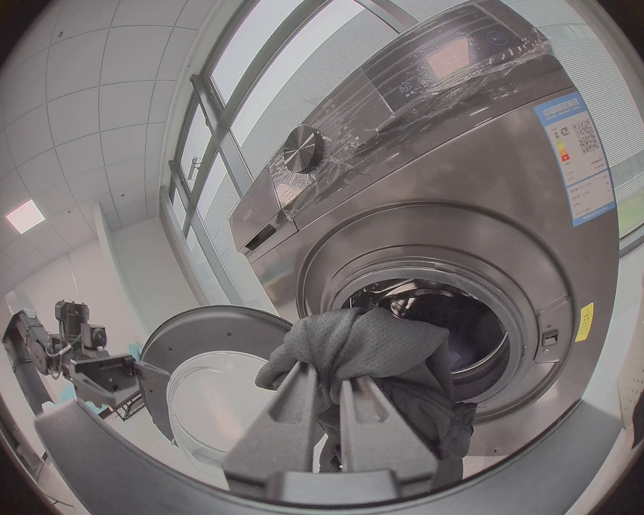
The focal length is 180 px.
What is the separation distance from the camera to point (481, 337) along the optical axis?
1.127 feet

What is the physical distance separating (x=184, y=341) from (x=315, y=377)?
13.64 inches

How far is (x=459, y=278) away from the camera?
167mm

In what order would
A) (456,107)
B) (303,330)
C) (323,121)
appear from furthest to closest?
(323,121) → (456,107) → (303,330)

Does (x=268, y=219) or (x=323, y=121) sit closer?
(x=323, y=121)

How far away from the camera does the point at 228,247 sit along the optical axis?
2.14m

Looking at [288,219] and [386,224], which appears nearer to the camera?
[386,224]

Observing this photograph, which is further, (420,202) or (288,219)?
(288,219)

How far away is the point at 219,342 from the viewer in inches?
11.76

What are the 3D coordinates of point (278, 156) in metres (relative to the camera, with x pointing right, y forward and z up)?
(-0.065, 0.247, 0.150)

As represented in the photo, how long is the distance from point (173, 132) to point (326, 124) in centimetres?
303.5

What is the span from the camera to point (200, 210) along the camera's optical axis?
232.2 cm

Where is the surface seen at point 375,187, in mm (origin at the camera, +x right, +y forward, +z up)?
(56, 182, 74)

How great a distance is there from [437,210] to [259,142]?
150.3 centimetres

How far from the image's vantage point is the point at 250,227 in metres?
0.34

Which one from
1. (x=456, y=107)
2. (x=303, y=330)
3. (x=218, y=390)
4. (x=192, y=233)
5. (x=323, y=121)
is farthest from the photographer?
(x=192, y=233)

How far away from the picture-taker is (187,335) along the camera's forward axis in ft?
0.92

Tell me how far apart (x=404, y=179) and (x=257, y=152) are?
1486 millimetres

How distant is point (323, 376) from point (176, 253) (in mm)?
3984

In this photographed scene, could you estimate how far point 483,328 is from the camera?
366 mm

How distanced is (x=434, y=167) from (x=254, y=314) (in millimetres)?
357

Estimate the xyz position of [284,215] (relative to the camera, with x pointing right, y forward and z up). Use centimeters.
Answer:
(-5.6, 26.9, 6.3)

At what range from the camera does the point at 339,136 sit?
17.5 cm
